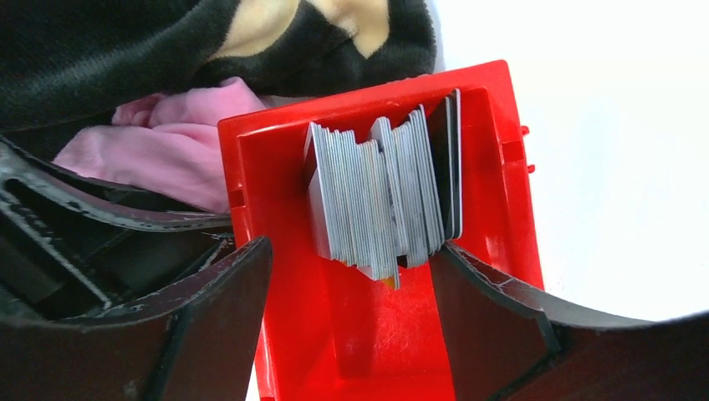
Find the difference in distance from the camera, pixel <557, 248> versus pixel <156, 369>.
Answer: 138 mm
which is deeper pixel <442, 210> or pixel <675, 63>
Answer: pixel <675, 63>
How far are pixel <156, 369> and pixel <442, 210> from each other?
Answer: 95 mm
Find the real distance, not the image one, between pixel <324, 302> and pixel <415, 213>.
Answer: 117 mm
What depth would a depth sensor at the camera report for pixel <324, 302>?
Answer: 218 mm
